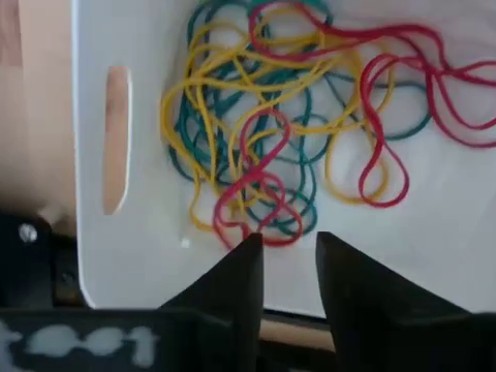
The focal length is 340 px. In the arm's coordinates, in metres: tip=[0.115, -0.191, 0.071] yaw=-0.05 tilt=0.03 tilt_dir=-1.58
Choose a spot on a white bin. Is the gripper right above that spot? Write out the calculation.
White bin: pixel (474, 237)
Spot straight below the gripper: (281, 169)
Error right in the image ≈ 0.116 m
Error up in the image ≈ -0.044 m
Image right, in the arm's axes = (cos(yaw), sin(yaw)) = (cos(-0.05), sin(-0.05)) = (0.999, -0.050)
Image up, in the arm's axes = (-sin(yaw), cos(yaw)) = (0.050, 0.999)
Move = error right · image right + error up · image up = 0.116 · (0.999, -0.050) + (-0.044) · (0.050, 0.999) = (0.114, -0.050) m
Goal = tip + move = (0.115, -0.191) + (0.114, -0.050) = (0.229, -0.241) m
Distance to move = √(0.114² + (-0.050)²) = 0.124 m
Lined up (within 0.02 m)? 0.124 ≥ 0.02, so no
